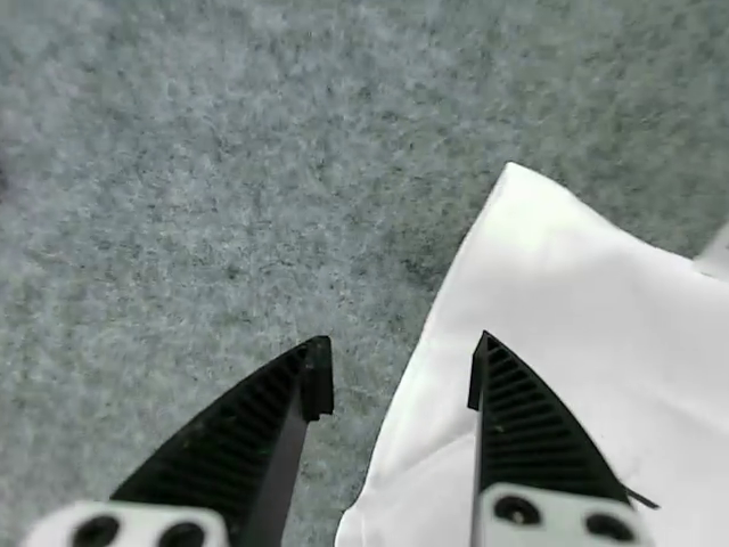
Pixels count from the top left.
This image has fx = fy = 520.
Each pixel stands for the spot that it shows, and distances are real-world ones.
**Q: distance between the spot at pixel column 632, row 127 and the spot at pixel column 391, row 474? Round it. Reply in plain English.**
It comes to 12 cm.

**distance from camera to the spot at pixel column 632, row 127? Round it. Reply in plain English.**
The spot at pixel column 632, row 127 sits about 14 cm away.

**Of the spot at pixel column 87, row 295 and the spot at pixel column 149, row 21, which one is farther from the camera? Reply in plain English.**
The spot at pixel column 87, row 295 is further.

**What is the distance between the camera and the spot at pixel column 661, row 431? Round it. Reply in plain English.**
Depth: 15 cm.

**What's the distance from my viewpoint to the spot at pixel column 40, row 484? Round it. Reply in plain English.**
17 cm, roughly.

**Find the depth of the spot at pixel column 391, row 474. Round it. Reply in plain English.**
Close to 16 cm.

